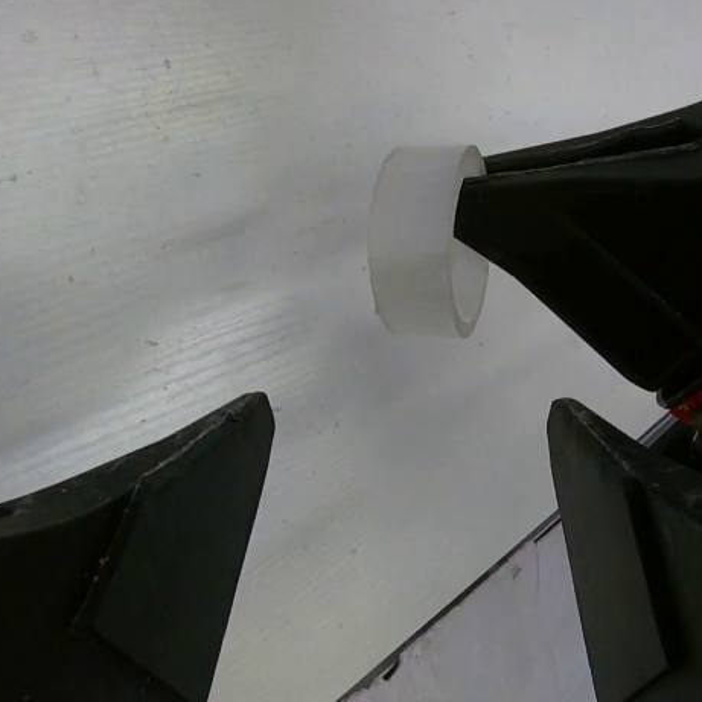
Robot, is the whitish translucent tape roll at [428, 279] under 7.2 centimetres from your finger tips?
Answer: yes
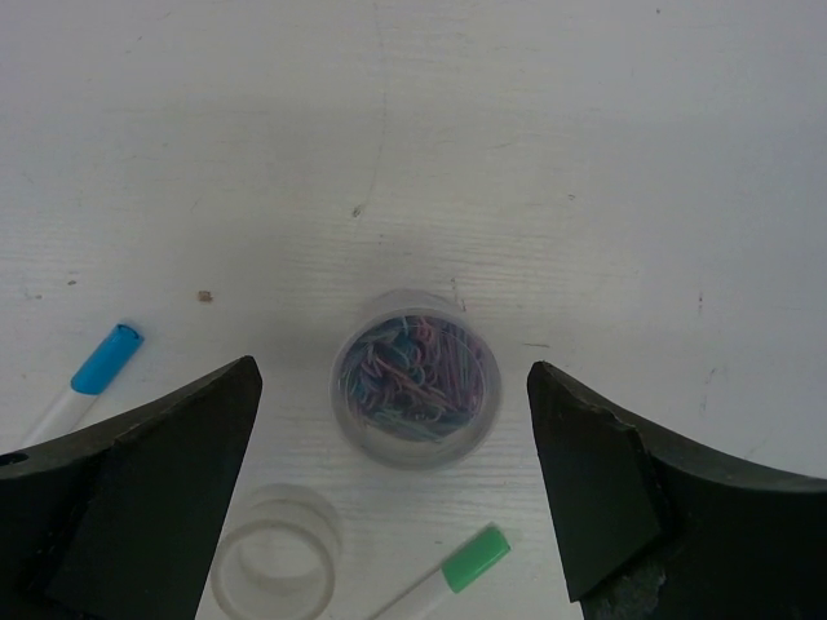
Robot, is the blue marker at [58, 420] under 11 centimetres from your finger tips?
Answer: no
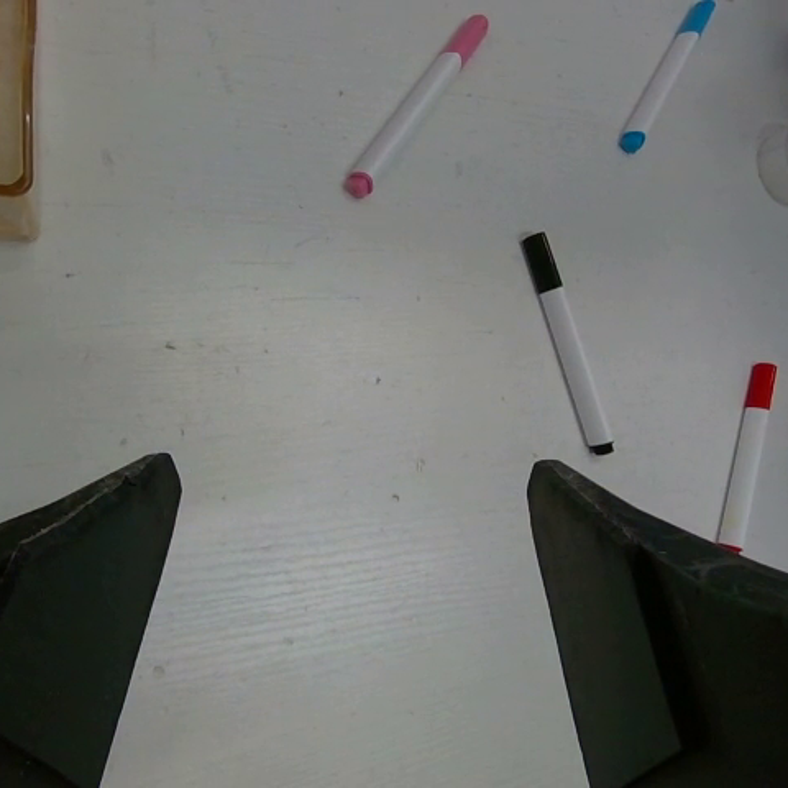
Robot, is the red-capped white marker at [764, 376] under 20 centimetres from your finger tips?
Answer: no
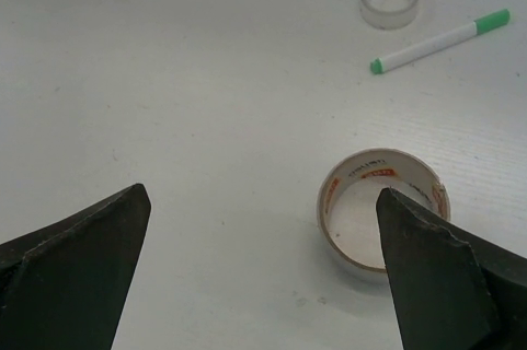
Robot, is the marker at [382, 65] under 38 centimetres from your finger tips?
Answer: yes
